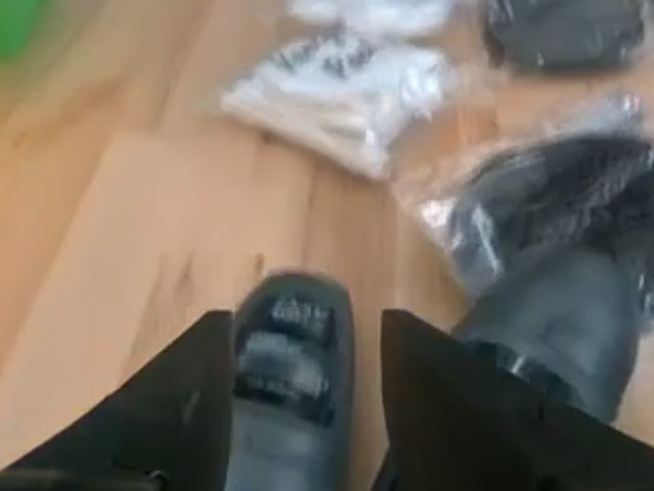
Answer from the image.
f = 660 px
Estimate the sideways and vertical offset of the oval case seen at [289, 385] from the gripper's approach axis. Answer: 0.2 cm to the left / 4.2 cm down.
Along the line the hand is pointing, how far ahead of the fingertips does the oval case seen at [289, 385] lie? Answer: About 5.0 cm.
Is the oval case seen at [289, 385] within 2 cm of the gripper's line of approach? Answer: No.
